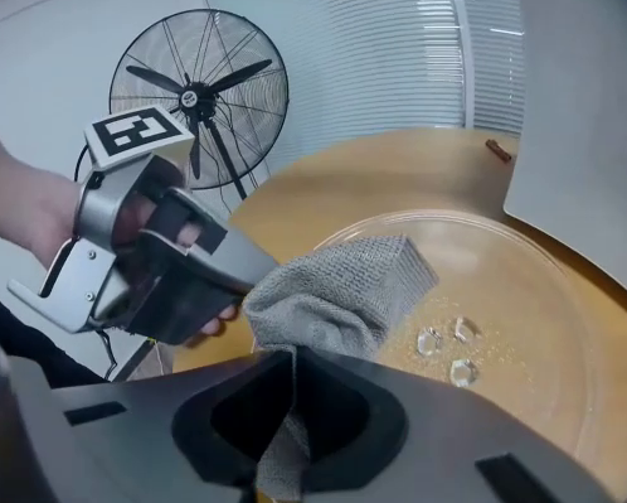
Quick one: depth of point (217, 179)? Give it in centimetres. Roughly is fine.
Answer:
Approximately 83 cm.
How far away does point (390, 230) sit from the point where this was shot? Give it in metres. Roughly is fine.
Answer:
Maybe 0.18 m.
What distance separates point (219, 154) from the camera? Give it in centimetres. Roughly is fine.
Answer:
78 cm or so.
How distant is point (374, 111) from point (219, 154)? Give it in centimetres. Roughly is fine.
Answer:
~72 cm
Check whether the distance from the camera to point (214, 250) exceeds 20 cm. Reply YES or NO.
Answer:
NO
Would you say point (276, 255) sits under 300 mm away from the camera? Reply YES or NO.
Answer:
YES
